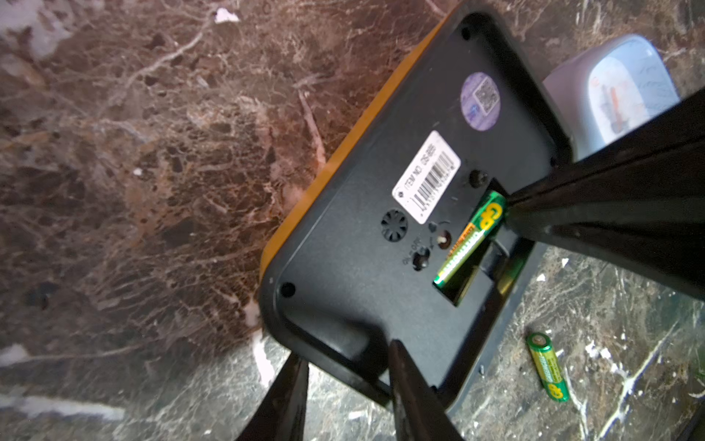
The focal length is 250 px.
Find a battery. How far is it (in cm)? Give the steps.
Position in the image: (539, 340)
Opposite edges: (536, 332), (560, 401)
Apparent size = √((560 − 536)² + (401 − 332)²) = 73 px
Actual size ≈ 5.0 cm
Depth = focal length × actual size / apparent size = 250 × 5.0 / 73 = 17.1 cm
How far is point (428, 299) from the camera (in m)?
0.103
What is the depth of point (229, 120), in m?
0.106
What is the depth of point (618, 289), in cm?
21.6
